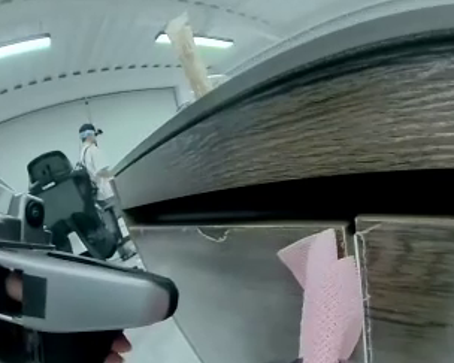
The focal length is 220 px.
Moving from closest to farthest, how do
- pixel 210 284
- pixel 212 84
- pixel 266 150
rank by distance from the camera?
pixel 266 150 → pixel 210 284 → pixel 212 84

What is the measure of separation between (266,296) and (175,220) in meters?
0.14

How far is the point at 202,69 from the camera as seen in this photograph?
39.3cm

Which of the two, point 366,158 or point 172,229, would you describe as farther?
point 172,229

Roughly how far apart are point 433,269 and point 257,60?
4.92 metres

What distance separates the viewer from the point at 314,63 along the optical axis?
10.1 cm

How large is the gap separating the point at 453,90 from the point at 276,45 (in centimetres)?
470.8

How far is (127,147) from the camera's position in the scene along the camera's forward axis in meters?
4.40

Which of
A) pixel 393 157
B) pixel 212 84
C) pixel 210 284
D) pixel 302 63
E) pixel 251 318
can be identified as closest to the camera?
pixel 393 157

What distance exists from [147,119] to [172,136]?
4.78 m

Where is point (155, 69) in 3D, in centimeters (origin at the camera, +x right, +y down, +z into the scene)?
(-141.8, -213.3, 456.9)

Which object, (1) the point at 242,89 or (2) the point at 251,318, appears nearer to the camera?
(1) the point at 242,89

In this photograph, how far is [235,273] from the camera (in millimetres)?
200

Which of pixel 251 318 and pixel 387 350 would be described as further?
pixel 251 318

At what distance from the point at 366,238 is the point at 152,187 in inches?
8.93

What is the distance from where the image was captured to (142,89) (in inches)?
179.19

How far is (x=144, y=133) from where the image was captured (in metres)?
4.57

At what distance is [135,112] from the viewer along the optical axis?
14.739 feet

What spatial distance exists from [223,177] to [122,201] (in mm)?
260

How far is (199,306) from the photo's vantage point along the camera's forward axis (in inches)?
11.46

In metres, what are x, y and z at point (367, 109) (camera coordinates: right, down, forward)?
(0.057, -0.035, 0.087)

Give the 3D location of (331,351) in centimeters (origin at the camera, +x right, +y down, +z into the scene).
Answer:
(3.6, 6.6, 6.5)

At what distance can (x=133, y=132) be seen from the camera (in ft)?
14.65
